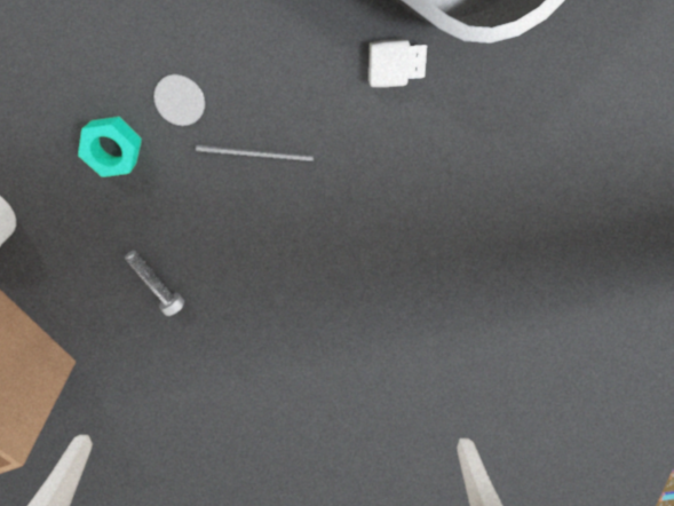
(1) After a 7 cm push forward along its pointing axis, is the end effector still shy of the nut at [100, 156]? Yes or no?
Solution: Yes
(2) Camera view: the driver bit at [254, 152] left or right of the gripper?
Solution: Left
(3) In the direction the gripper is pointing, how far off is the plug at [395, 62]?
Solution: Approx. 16.5 cm
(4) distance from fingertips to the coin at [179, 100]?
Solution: Approx. 18.2 cm
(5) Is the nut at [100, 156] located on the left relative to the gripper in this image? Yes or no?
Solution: Yes
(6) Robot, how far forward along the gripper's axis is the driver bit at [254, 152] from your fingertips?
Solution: Approx. 16.8 cm
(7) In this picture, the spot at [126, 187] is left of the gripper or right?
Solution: Left
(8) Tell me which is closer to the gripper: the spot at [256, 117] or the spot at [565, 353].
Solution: The spot at [256, 117]
